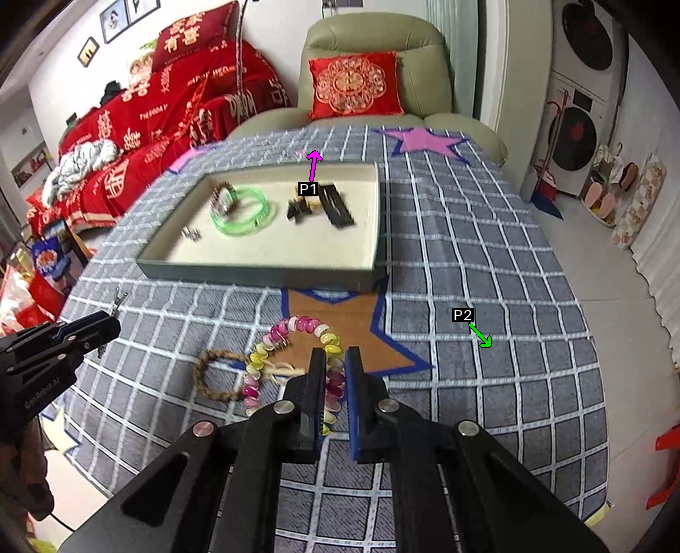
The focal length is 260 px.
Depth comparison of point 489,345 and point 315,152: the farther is point 315,152.
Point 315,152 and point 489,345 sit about 43 cm from each other.
